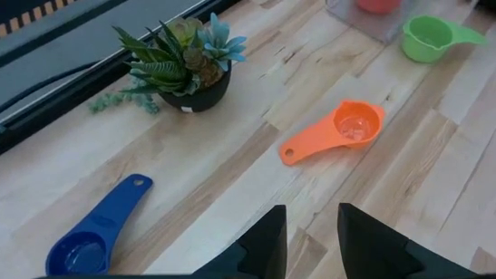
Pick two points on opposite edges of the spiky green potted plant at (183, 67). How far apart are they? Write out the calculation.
True span ~ 10.8 cm
Edges: (179, 20), (188, 111)
Span in pixels = sqrt((188 - 179)**2 + (111 - 20)**2) = 91 px
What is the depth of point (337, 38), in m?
0.479
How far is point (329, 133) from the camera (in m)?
0.362
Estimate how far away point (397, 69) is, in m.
0.458
